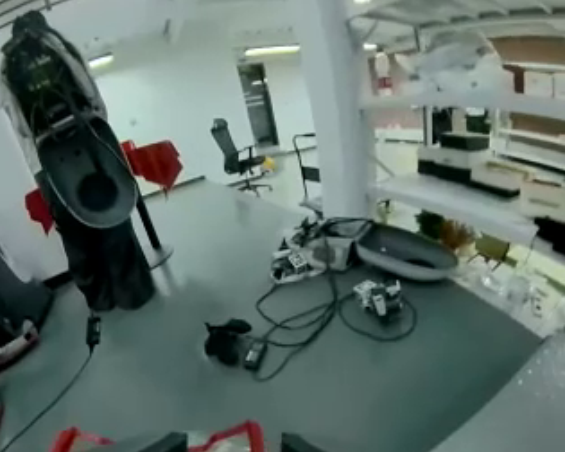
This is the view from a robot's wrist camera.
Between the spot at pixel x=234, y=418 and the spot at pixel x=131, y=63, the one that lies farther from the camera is the spot at pixel x=131, y=63.
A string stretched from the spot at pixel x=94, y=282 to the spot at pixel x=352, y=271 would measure 1.3 meters.
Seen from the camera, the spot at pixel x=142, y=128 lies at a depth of 4.1 meters.
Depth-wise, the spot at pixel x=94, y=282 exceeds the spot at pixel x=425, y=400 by 0.6 meters.
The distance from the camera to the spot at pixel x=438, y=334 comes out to 0.8 meters.
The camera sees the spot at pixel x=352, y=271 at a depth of 1.3 meters.
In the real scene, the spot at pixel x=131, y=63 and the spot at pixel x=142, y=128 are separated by 1.1 meters, point to point.
